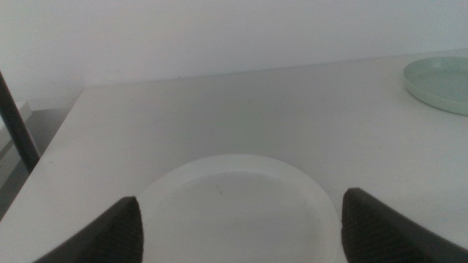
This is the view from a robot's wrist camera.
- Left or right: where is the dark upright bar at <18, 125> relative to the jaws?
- Left.
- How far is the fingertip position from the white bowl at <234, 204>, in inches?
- 8.2 in.
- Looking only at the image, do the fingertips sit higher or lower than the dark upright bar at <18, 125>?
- Lower.
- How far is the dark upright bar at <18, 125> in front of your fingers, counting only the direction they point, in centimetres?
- 27.8 cm.
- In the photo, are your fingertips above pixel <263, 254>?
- Yes.
